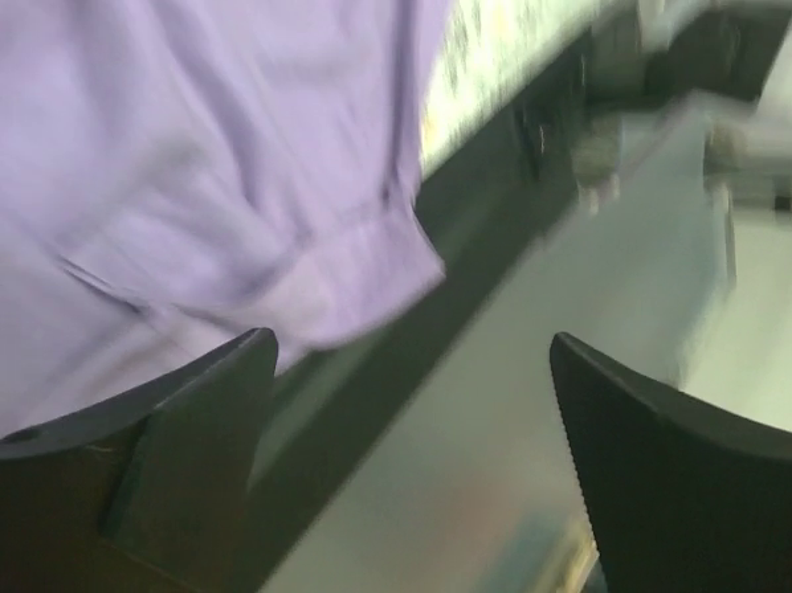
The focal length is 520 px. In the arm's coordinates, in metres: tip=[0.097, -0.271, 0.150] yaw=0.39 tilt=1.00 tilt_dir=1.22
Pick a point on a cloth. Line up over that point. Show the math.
Cloth: pixel (209, 113)
Going straight down, the gripper lands at: (204, 276)
Gap right in the picture ≈ 0.006 m
Gap up in the picture ≈ 0.072 m
Picture right, in the arm's axes = (cos(yaw), sin(yaw)) = (cos(0.39), sin(0.39)) = (0.925, 0.380)
Picture up, in the arm's axes = (-sin(yaw), cos(yaw)) = (-0.380, 0.925)
Move = gap right * picture right + gap up * picture up = 0.006 * (0.925, 0.380) + 0.072 * (-0.380, 0.925) = (-0.022, 0.069) m
Target = tip + move = (0.097, -0.271) + (-0.022, 0.069) = (0.075, -0.202) m
Length of the move = sqrt((-0.022)^2 + 0.069^2) = 0.072 m
Lined up before moving (within 0.02 m)? 0.072 >= 0.02, so no
